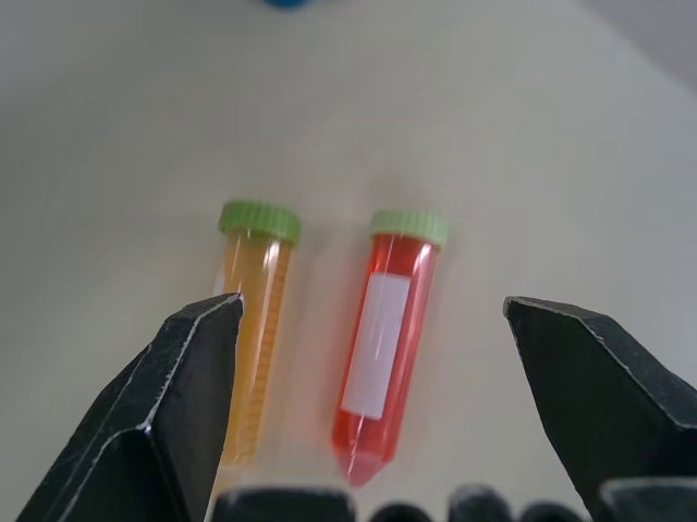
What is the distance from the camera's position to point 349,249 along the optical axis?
0.205 meters

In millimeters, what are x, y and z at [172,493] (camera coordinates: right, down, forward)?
(-24, 33, 61)

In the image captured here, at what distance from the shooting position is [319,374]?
194 millimetres

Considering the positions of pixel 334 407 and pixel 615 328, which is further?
pixel 334 407

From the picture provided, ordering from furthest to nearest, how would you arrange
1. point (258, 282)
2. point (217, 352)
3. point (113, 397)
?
point (258, 282) → point (217, 352) → point (113, 397)

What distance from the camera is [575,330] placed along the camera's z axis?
76 mm

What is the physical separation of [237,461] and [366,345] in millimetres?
71

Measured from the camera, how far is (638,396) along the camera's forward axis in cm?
6.2

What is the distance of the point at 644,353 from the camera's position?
0.222 ft

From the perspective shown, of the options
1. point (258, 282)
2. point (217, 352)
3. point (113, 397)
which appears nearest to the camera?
point (113, 397)

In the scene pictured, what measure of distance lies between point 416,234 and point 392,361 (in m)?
0.055

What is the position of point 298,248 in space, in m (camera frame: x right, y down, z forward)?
(-0.021, -0.006, 0.204)

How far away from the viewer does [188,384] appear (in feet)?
0.221

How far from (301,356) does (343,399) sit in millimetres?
29

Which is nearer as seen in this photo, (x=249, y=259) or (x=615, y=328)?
(x=615, y=328)

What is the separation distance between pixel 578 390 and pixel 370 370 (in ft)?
0.358

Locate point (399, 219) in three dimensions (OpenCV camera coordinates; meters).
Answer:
(0.025, -0.018, 0.188)

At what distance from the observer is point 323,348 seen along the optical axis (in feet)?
0.643

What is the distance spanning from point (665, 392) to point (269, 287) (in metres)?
0.142

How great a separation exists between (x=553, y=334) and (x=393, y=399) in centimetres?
10.5

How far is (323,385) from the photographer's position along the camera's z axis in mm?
193

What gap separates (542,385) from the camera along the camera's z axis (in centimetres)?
8.7

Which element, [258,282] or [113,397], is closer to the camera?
[113,397]
